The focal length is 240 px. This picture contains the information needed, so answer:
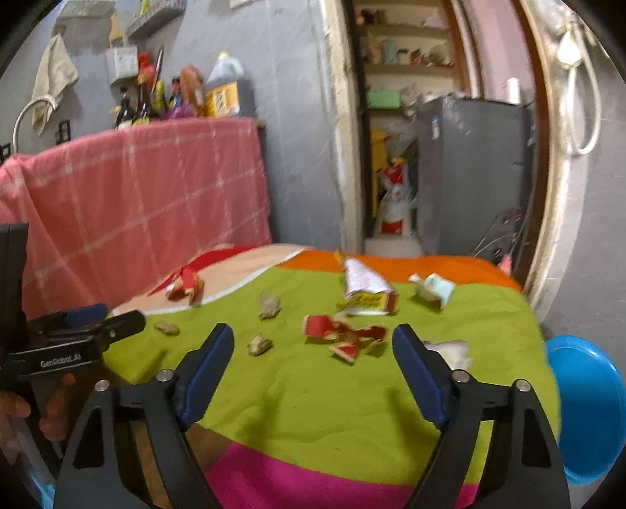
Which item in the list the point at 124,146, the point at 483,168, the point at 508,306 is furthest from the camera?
the point at 483,168

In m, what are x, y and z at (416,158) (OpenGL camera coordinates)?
(0.639, 0.595, -1.310)

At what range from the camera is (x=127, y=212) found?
262 mm

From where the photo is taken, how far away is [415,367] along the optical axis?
81 mm

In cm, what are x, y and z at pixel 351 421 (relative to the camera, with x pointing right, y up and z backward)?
(2.6, -10.8, -12.8)

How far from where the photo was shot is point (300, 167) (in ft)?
2.167

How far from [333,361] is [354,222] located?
1.861 feet

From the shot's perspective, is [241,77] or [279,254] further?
[241,77]

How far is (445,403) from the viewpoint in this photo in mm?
58

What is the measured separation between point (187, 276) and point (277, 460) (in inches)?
8.64

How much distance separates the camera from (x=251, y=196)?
577 millimetres

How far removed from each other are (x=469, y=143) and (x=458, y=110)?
145 millimetres

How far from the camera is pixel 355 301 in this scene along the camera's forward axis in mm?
220

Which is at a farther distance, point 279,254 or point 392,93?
point 392,93

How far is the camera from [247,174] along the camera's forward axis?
55.0 cm

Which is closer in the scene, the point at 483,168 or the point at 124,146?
the point at 124,146

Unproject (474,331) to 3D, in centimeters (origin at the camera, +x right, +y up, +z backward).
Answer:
(14.3, -6.7, -17.0)

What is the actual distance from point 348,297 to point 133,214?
0.311 meters

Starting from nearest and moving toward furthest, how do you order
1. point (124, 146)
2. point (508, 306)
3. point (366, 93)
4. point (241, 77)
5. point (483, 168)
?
point (508, 306), point (124, 146), point (241, 77), point (483, 168), point (366, 93)

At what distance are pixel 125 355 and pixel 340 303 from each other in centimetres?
22.4

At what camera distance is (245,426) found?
0.414ft

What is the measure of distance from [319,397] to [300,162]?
621 millimetres

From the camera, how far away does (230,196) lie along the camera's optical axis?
494 mm
